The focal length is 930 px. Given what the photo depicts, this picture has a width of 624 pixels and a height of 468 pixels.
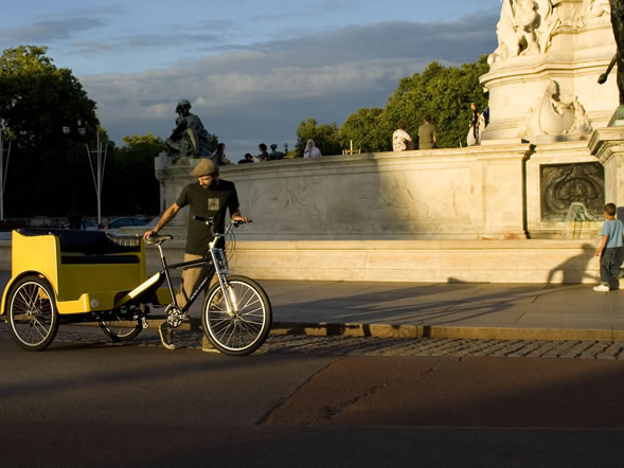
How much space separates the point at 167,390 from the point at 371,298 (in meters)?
6.90

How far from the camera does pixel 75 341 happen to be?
33.8 ft

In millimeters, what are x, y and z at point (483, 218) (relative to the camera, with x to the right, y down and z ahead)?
(3873, -347, 21030)

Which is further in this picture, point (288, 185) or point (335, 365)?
point (288, 185)

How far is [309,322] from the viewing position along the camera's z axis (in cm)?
1096

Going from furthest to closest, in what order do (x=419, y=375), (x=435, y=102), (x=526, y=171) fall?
(x=435, y=102), (x=526, y=171), (x=419, y=375)

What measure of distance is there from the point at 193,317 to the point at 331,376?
4.27 m

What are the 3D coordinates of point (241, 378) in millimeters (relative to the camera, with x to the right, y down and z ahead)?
(-582, 1185, 7596)

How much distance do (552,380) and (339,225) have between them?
16051 mm

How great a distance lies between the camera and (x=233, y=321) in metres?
8.63

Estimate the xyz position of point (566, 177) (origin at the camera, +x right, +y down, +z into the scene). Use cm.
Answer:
(541, -121, 1986)

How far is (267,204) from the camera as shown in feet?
80.6

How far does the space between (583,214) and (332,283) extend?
6.23m

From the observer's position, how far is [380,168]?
74.3 ft

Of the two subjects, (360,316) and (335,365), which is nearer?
(335,365)

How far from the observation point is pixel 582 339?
997 centimetres

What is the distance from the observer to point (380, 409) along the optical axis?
20.9 feet

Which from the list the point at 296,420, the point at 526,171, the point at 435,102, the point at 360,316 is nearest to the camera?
the point at 296,420

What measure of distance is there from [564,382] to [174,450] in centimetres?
342

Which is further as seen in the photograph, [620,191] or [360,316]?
[620,191]

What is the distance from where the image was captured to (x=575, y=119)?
73.0 ft

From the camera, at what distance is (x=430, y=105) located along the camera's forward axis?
258 ft

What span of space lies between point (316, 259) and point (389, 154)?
622cm
